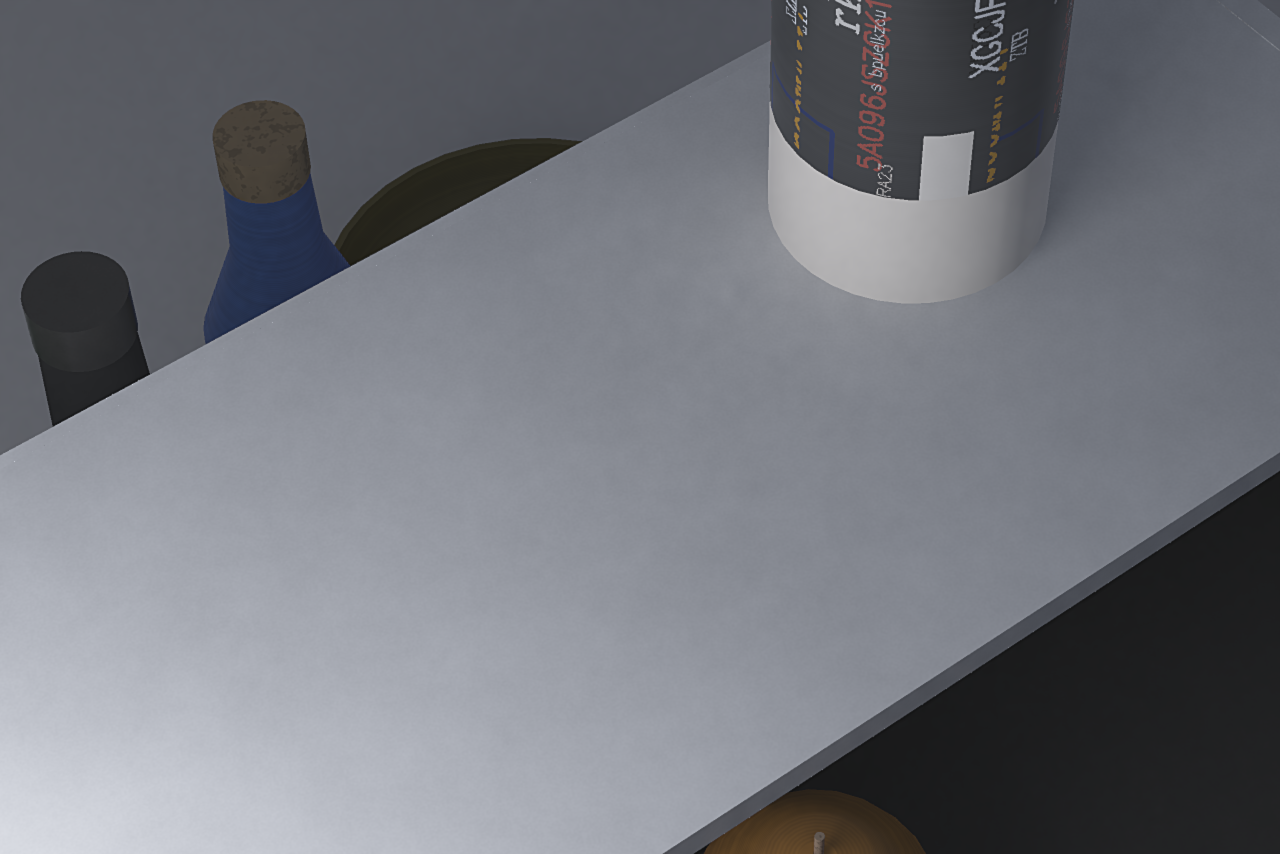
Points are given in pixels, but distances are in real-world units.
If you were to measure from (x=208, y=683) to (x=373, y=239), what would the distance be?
0.49 meters

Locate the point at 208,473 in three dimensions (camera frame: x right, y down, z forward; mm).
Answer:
(-110, 12, 768)

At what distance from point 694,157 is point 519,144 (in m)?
0.39

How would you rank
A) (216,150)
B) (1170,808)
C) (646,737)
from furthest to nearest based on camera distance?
(216,150)
(1170,808)
(646,737)

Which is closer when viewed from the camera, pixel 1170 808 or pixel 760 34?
pixel 1170 808

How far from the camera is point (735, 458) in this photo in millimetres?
768

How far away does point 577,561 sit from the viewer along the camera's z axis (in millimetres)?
749

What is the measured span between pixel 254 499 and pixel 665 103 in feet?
0.57

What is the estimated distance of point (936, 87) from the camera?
2.417 feet

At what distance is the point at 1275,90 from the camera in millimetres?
846

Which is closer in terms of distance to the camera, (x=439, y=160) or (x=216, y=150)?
(x=216, y=150)

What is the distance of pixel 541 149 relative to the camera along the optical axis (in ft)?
4.00

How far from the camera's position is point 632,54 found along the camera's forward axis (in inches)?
52.00

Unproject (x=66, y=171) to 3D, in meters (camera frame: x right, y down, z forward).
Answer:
(-0.243, -0.108, 1.283)

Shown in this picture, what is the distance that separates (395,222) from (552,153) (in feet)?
0.23

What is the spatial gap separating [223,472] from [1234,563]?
0.30 meters

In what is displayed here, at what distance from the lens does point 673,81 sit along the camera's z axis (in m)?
1.31

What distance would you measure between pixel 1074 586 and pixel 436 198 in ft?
1.74

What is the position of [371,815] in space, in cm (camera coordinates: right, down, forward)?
(-6.3, 9.1, 70.4)

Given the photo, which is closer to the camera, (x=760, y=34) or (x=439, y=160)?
(x=439, y=160)

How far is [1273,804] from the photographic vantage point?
820 millimetres

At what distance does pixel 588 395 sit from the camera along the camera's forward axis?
0.78 meters

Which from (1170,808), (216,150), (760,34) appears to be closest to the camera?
(1170,808)
